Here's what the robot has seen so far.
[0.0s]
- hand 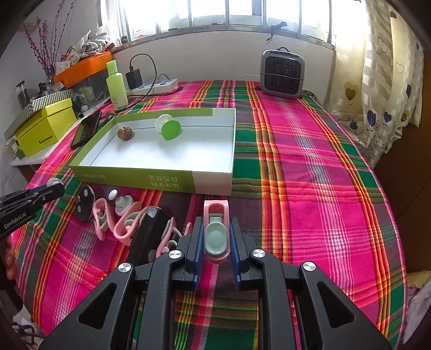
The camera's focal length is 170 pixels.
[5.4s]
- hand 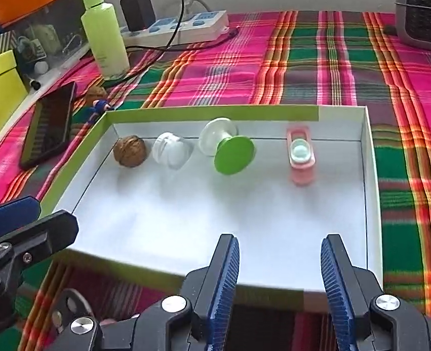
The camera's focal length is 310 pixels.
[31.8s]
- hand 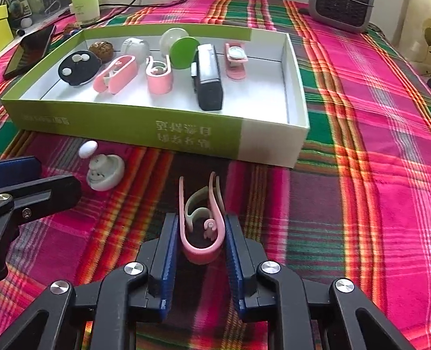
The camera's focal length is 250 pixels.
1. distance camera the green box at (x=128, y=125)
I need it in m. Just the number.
0.147
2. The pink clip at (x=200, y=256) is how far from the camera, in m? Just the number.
0.106
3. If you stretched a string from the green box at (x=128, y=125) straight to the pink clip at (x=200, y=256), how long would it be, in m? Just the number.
0.093
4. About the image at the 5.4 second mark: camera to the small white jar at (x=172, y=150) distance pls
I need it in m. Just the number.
0.251
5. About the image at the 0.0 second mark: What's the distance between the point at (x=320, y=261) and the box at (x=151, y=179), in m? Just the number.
0.194
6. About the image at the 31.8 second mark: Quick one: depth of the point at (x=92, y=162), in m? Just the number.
0.133
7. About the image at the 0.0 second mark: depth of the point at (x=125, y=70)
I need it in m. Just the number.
0.547
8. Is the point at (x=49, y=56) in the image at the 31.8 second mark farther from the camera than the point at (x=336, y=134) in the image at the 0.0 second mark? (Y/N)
N
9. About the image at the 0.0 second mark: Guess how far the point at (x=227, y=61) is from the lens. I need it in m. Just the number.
0.517
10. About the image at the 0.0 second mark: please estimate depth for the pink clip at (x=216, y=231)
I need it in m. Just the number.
0.106
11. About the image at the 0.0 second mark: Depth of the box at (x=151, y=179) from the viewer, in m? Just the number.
0.172
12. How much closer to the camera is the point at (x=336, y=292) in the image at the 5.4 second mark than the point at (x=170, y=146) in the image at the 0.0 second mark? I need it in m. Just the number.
0.161
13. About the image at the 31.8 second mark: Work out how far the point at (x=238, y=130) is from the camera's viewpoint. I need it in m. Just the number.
0.135
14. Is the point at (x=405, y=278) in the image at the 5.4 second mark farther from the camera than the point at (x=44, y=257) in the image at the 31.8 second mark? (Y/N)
Y
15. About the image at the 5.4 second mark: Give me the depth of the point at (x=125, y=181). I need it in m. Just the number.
0.270
